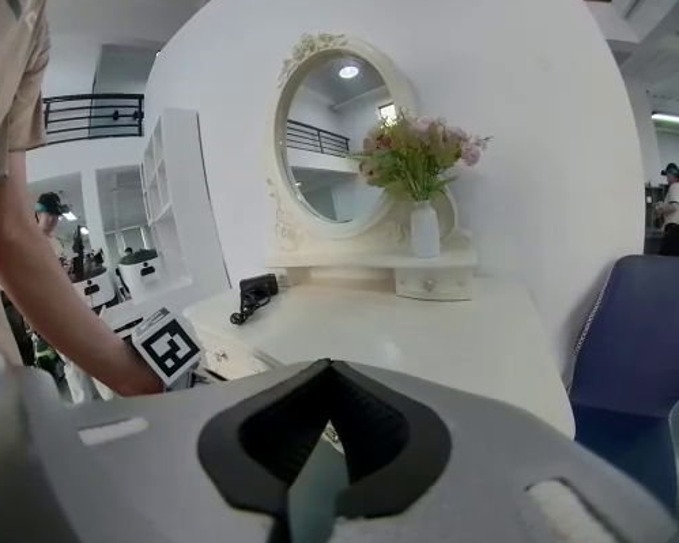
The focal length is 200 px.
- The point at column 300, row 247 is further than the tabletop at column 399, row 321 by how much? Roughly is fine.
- Approximately 373 mm.
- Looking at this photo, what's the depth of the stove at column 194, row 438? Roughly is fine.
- This photo doesn't show any stove.
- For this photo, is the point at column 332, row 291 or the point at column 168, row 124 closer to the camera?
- The point at column 332, row 291, it seems.
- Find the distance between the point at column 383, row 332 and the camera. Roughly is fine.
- Close to 363 mm.
